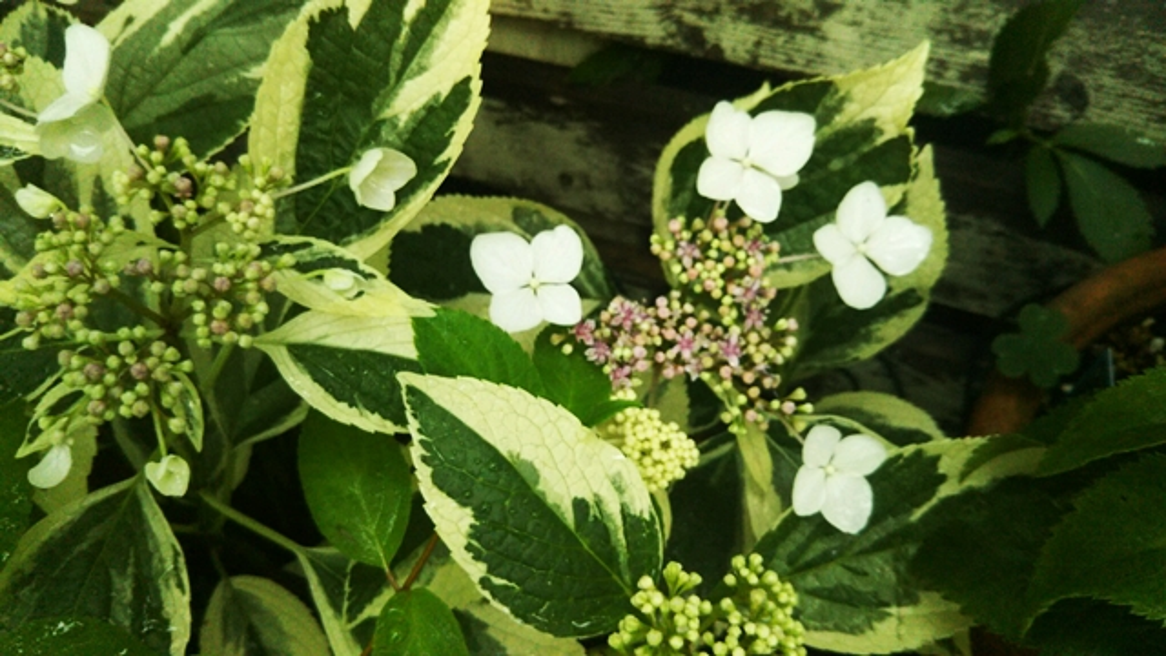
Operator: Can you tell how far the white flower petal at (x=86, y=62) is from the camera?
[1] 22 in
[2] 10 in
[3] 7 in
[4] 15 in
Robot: 4
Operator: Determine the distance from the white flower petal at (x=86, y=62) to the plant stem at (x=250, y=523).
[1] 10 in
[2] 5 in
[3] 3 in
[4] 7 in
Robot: 4
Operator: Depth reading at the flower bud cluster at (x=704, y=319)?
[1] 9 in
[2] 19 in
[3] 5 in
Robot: 2
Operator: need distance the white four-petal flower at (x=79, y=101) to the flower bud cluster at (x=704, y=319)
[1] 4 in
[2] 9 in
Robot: 2
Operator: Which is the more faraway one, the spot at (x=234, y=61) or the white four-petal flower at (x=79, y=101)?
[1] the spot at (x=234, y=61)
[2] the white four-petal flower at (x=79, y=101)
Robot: 1
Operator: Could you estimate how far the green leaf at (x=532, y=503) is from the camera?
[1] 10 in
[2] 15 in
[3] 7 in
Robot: 2
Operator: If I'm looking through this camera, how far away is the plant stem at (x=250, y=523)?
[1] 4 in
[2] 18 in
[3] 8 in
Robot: 2
